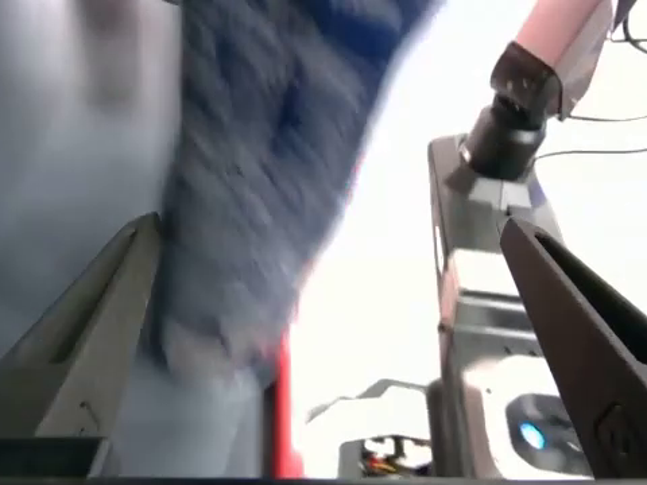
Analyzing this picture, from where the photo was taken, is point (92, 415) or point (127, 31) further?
point (127, 31)

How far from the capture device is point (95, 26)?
1.082 feet

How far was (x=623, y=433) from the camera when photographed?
8.2 centimetres

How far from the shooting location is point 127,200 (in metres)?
0.238

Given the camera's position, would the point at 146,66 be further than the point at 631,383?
Yes

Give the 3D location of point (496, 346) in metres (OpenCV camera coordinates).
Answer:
(0.173, 0.105, 0.450)

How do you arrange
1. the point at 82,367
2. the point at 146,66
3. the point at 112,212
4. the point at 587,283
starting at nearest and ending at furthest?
1. the point at 82,367
2. the point at 587,283
3. the point at 112,212
4. the point at 146,66

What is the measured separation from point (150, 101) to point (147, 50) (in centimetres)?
6.4

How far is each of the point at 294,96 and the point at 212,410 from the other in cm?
14.2

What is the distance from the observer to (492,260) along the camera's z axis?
48.0 centimetres

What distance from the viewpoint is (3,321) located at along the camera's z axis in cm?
18.3

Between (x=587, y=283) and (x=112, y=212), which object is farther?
(x=112, y=212)

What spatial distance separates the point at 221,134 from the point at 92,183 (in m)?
0.156

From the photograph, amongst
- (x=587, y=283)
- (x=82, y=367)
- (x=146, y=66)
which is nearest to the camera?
(x=82, y=367)

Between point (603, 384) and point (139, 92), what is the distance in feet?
0.985

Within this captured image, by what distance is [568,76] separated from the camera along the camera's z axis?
0.465 m

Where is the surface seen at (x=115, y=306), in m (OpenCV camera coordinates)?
(-0.043, 0.013, 0.089)

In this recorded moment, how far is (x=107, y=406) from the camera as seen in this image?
0.085 m

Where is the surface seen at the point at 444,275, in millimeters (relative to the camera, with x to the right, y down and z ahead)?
(131, 36, 488)

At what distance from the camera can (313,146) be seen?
118 millimetres

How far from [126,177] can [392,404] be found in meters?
0.927

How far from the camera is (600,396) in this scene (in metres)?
0.088
